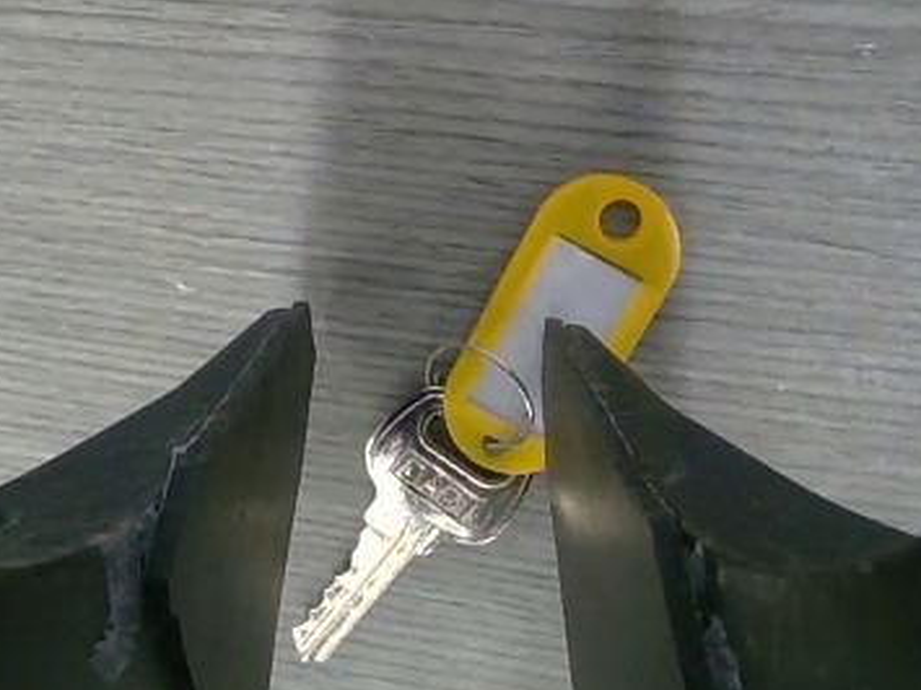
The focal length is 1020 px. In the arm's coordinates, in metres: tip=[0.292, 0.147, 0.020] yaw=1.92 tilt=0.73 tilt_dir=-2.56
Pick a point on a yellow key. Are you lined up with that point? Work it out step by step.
Yellow key: at (600, 252)
Going straight down, the gripper lands at: (431, 333)
Gap right in the picture: about 0.025 m
Gap up in the picture: about 0.014 m
Picture right, in the arm's axes = (cos(yaw), sin(yaw)) = (cos(1.92), sin(1.92)) = (-0.342, 0.940)
Picture up, in the arm's axes = (-sin(yaw), cos(yaw)) = (-0.940, -0.342)
Move = gap right * picture right + gap up * picture up = 0.025 * (-0.342, 0.940) + 0.014 * (-0.940, -0.342) = (-0.022, 0.019) m
Goal = tip + move = (0.292, 0.147) + (-0.022, 0.019) = (0.270, 0.166) m
Distance to move = sqrt((-0.022)^2 + 0.019^2) = 0.029 m
Lined up (within 0.02 m)? 0.029 >= 0.02, so no
